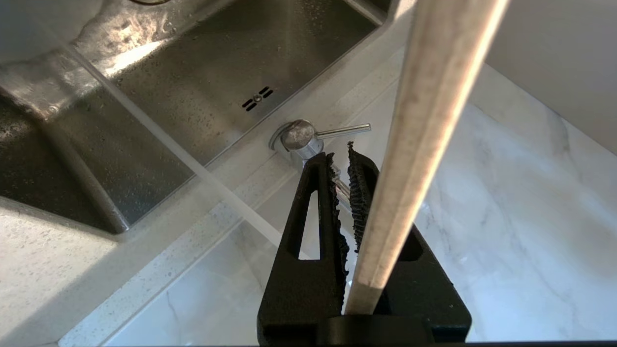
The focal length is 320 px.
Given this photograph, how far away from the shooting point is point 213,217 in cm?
48.5

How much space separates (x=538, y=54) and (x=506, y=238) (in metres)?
0.330

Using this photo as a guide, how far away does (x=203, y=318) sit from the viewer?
0.440 metres

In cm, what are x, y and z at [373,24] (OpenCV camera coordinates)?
(11.4, -26.1, 55.3)

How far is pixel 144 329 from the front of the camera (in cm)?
42.6

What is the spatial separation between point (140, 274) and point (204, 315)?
0.107 meters

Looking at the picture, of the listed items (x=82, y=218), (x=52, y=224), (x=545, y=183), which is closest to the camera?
(x=52, y=224)

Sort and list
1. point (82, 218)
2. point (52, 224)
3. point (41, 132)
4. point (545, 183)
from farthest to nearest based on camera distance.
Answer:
point (545, 183) → point (41, 132) → point (82, 218) → point (52, 224)

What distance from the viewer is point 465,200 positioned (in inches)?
18.96

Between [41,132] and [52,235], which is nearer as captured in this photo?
[52,235]

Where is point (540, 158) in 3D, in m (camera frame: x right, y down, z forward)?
(0.385, -0.025, 0.519)

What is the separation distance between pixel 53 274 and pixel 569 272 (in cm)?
63.5

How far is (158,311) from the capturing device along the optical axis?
43.7 centimetres

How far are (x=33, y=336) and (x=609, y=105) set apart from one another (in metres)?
0.869

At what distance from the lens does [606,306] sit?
41.9 centimetres

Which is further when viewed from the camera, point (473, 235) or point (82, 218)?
point (473, 235)

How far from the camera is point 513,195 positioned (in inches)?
19.34

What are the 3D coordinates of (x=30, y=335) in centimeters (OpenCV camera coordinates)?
(-31.1, 18.2, 35.4)

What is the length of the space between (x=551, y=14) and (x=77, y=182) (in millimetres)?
730

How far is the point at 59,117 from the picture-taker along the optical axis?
439mm

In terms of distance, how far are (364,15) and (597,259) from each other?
520mm

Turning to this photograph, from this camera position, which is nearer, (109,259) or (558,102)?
(109,259)

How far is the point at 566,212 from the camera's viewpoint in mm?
473
